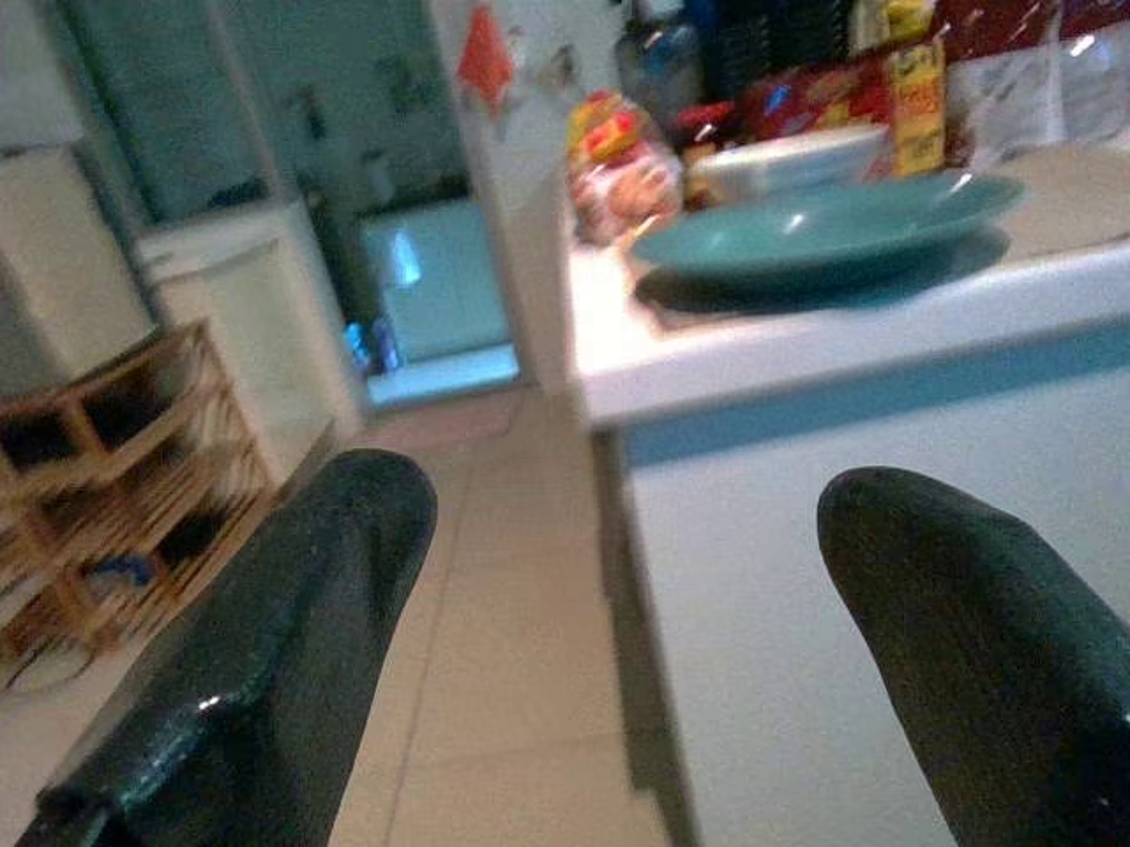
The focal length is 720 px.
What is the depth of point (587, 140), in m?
0.69
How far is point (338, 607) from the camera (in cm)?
7.1
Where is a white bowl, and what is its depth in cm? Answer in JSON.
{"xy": [763, 168], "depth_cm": 55.6}
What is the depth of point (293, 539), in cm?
7.2
